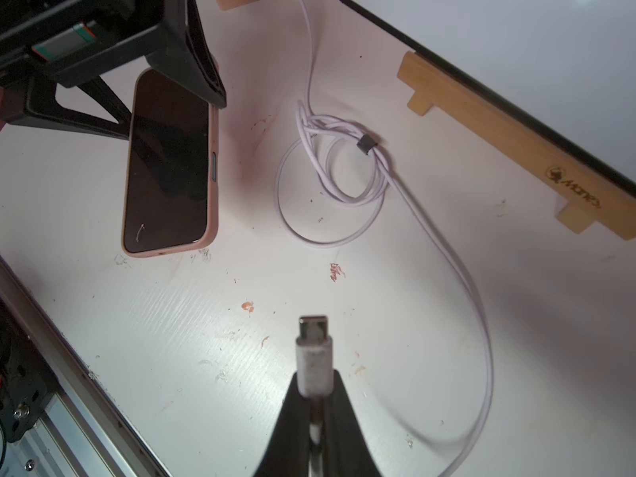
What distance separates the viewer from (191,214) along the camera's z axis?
0.18m

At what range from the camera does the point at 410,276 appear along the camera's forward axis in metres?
0.24

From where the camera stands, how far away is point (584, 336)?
206mm

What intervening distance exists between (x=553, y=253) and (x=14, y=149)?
0.67m

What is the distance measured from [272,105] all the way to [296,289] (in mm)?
194

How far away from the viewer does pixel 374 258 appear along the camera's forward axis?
248 mm

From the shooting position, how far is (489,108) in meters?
0.19

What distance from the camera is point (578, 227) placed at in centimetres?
21.5

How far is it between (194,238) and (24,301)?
323mm

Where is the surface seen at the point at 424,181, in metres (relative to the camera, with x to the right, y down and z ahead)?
(0.099, -0.050, 0.251)

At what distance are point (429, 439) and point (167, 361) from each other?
0.25m

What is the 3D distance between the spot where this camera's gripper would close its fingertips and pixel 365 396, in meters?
0.16

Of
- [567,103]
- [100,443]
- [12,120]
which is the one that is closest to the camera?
[12,120]

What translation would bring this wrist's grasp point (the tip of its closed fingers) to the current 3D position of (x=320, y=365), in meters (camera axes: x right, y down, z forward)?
(0.002, -0.014, -0.017)

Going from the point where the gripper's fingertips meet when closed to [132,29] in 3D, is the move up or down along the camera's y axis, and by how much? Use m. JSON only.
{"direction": "up", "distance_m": 0.141}

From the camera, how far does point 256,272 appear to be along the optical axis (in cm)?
26.8

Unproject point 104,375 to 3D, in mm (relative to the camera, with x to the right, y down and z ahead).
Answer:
(-228, 136, 283)

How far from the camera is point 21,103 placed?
0.15 meters

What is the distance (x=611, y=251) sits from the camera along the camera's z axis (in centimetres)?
21.2

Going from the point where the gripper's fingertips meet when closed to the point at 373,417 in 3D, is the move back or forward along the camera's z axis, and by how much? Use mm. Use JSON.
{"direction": "forward", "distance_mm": 129}

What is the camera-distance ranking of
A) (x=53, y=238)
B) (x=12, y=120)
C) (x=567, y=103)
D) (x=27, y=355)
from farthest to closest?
(x=53, y=238)
(x=27, y=355)
(x=567, y=103)
(x=12, y=120)

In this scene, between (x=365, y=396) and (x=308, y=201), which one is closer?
(x=365, y=396)

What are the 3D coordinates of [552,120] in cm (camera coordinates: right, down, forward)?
(15.6, -7.3, 18.0)

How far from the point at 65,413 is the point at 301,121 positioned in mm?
384

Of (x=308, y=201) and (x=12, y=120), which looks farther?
(x=308, y=201)

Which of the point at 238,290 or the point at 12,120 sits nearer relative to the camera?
the point at 12,120

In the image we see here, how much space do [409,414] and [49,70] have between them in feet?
1.02
